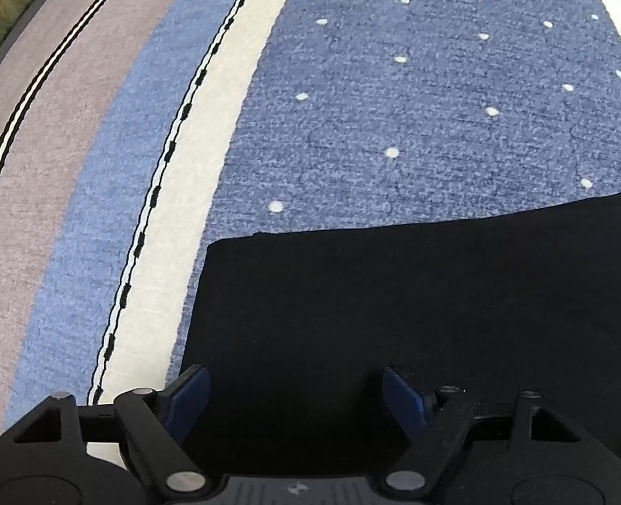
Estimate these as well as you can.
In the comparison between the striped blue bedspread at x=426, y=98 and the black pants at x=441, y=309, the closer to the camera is the black pants.
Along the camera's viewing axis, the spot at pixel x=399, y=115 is 26 centimetres out.
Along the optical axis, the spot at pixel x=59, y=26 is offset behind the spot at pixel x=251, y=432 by 27 centimetres.
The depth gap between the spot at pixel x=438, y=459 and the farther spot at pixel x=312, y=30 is 24 centimetres.
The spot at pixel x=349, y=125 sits 26 centimetres from the camera.
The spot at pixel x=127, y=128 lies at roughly 31 centimetres from the camera.
